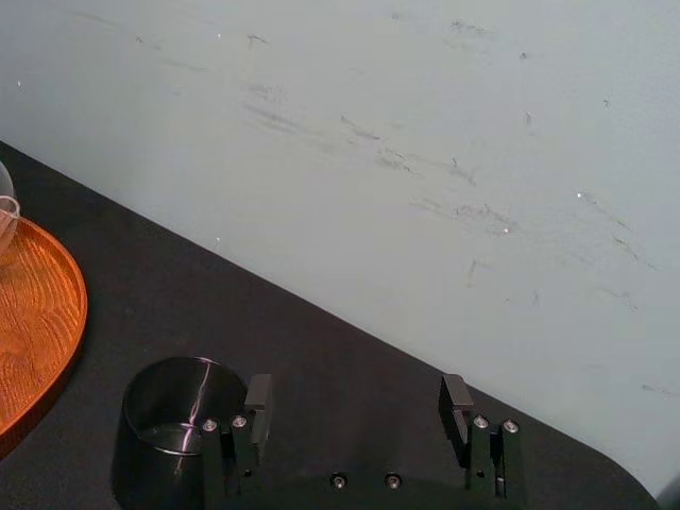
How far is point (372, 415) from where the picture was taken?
330 millimetres.
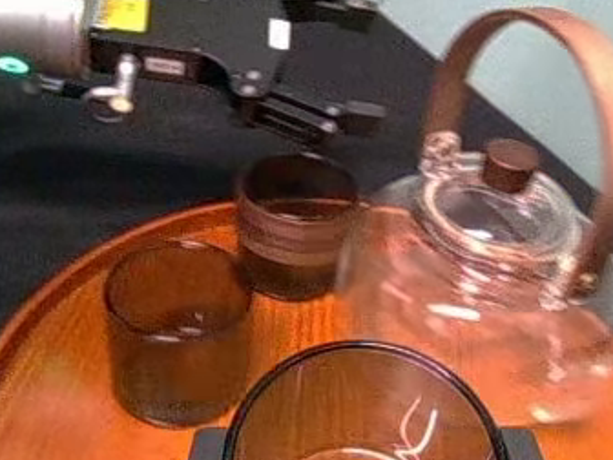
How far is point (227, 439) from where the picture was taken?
172 millimetres.
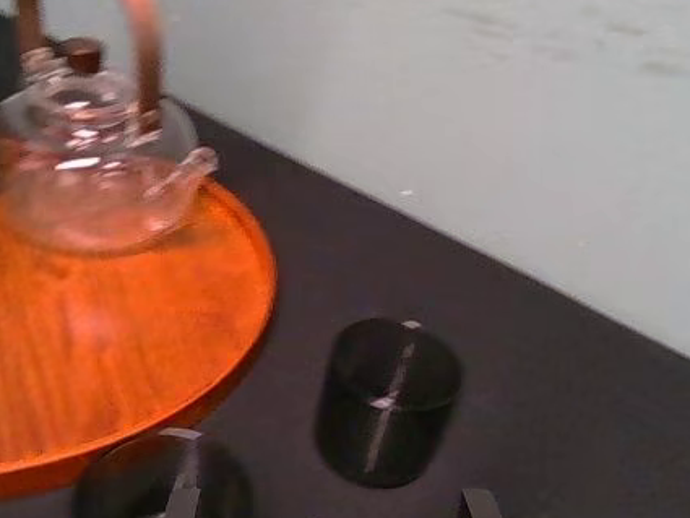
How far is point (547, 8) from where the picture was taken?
434 millimetres.
